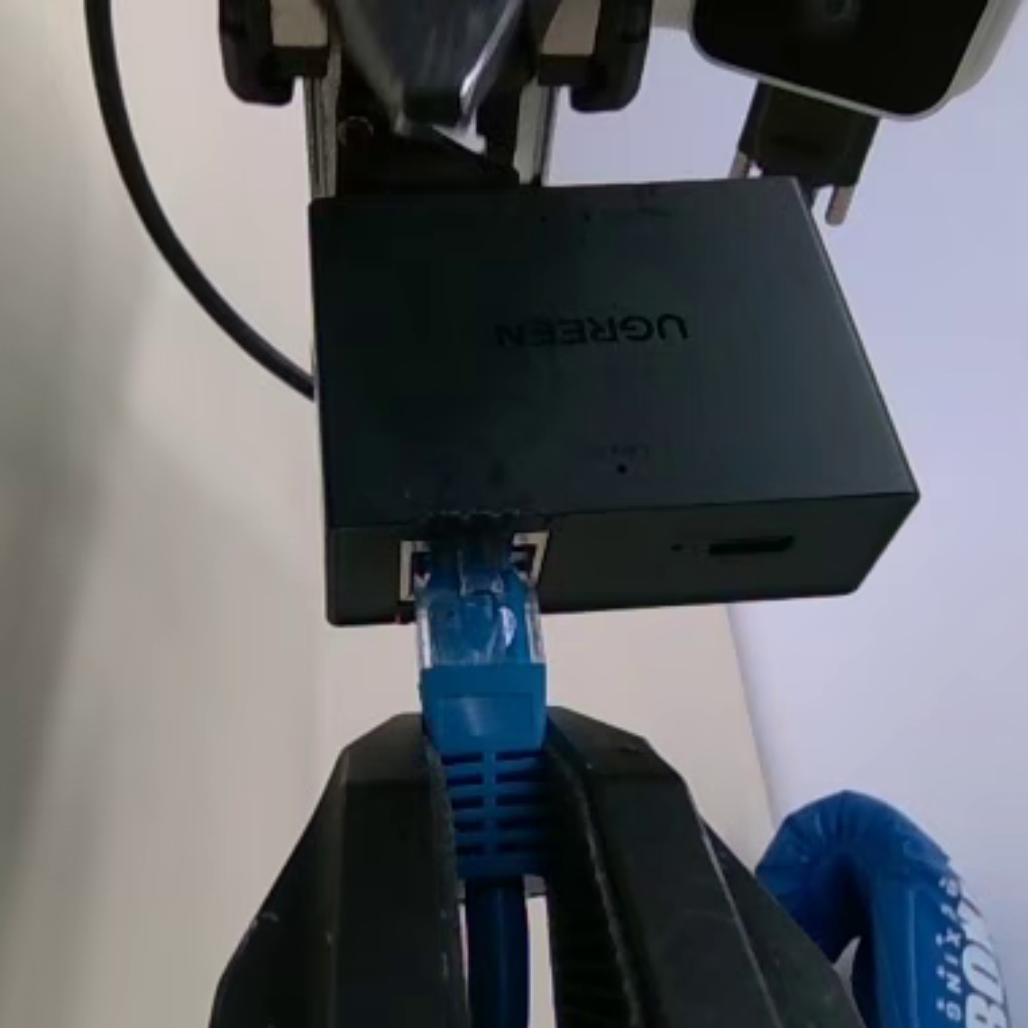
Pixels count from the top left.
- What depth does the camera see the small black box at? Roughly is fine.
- 0.11 m
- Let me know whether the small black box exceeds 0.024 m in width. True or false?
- true
